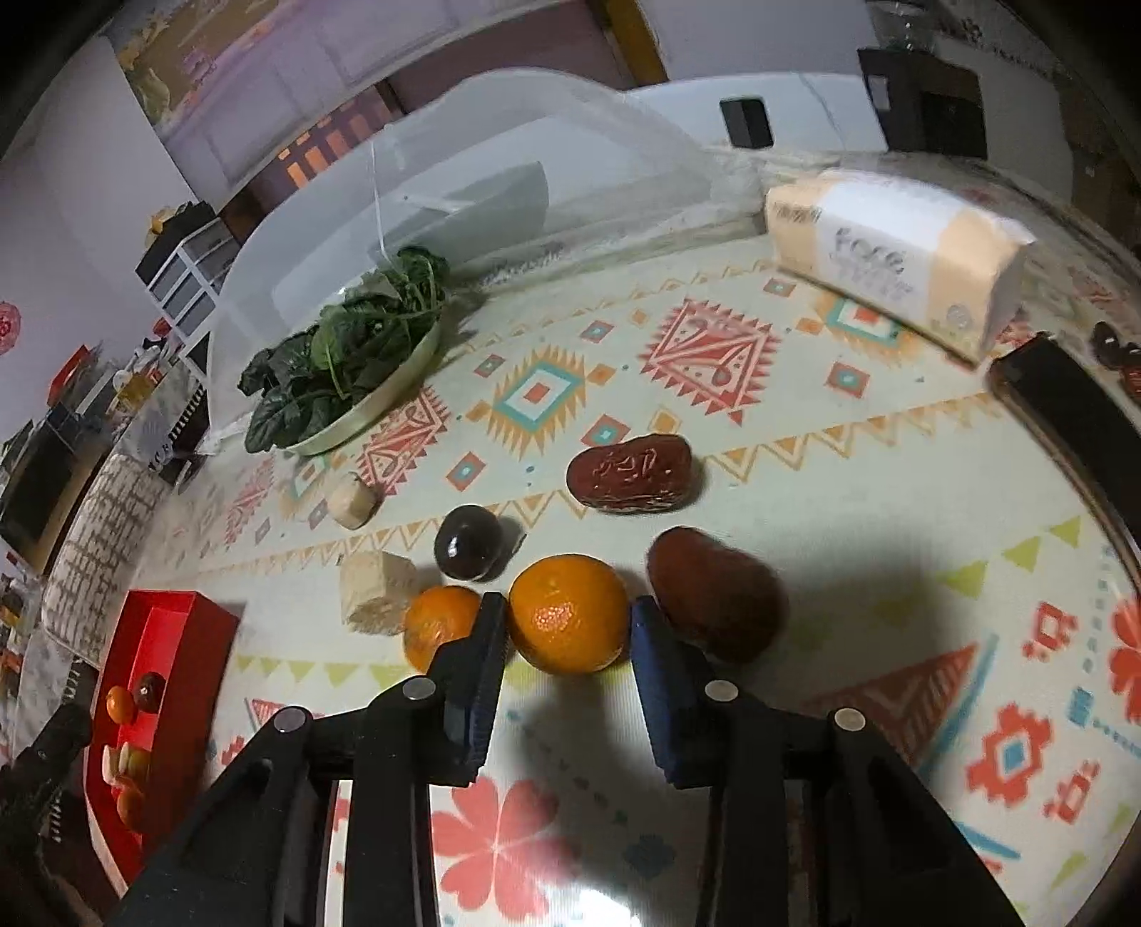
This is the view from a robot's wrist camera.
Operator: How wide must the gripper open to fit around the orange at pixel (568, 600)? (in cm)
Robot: Somewhere near 3.0 cm.
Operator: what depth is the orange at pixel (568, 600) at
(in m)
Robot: The orange at pixel (568, 600) sits about 0.107 m away.
